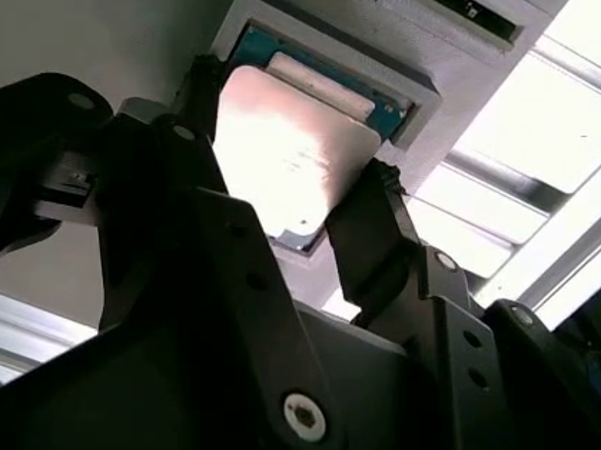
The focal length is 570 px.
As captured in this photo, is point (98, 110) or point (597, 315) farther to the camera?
point (597, 315)

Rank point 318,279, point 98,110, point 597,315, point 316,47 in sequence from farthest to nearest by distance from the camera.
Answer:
point 597,315, point 318,279, point 316,47, point 98,110

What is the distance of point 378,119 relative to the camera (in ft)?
0.480

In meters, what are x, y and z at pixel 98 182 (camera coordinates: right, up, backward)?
(-0.038, 0.008, -0.104)

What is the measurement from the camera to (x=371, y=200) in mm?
150

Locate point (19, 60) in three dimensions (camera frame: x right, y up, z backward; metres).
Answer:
(-0.076, 0.044, -0.144)

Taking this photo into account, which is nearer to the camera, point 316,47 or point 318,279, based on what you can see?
point 316,47

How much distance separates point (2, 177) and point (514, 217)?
0.158 meters

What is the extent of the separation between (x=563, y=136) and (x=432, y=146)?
4.1cm

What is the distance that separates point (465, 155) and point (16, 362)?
0.190m

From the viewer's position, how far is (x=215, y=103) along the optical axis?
0.411 feet

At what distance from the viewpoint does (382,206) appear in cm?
14.4

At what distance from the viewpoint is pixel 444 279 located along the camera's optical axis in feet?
0.382

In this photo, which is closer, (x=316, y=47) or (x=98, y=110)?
(x=98, y=110)

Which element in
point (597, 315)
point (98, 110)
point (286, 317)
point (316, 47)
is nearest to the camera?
point (286, 317)

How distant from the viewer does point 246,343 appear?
69 mm

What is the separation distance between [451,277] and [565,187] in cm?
8.8

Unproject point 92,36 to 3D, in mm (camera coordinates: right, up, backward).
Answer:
(-55, 50, -142)

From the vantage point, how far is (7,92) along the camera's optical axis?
94mm

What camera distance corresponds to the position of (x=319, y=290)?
0.195 m

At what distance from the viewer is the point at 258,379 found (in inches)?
2.56

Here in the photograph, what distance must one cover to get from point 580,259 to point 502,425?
0.459ft
